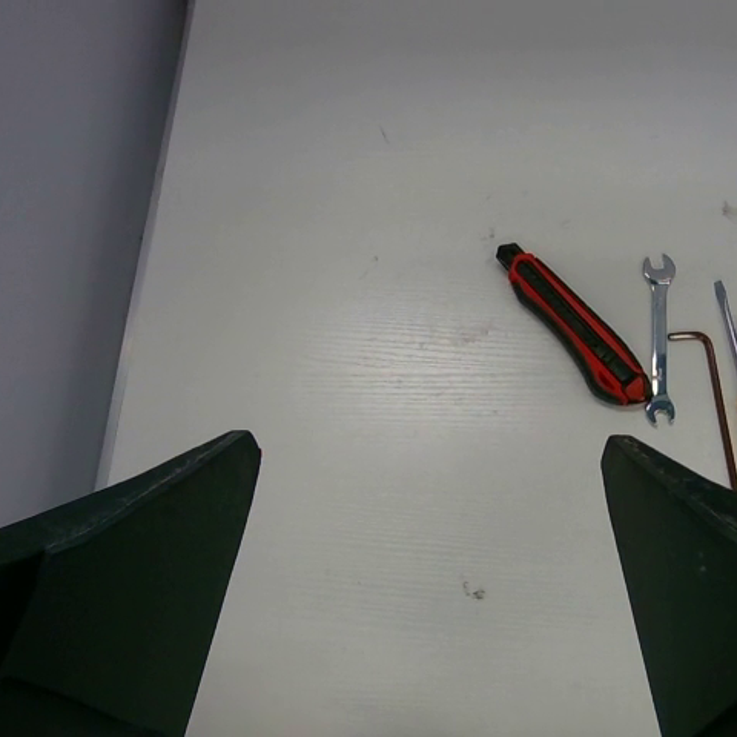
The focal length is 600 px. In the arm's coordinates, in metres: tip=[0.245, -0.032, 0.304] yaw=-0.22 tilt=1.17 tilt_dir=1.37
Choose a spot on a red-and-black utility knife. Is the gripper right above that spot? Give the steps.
Red-and-black utility knife: at (614, 375)
Spot straight below the gripper: (460, 516)
Gap right in the image ≈ 0.112 m
Gap up in the image ≈ 0.097 m
Image right, in the arm's axes = (cos(yaw), sin(yaw)) = (cos(-0.22), sin(-0.22)) = (0.976, -0.218)
Image up, in the arm's axes = (-sin(yaw), cos(yaw)) = (0.218, 0.976)
Move = gap right · image right + gap up · image up = 0.112 · (0.976, -0.218) + 0.097 · (0.218, 0.976) = (0.130, 0.070) m
Target = tip + move = (0.245, -0.032) + (0.130, 0.070) = (0.375, 0.038) m
Distance to move = √(0.130² + 0.070²) = 0.148 m
Lined up (within 0.02 m)? 0.148 ≥ 0.02, so no
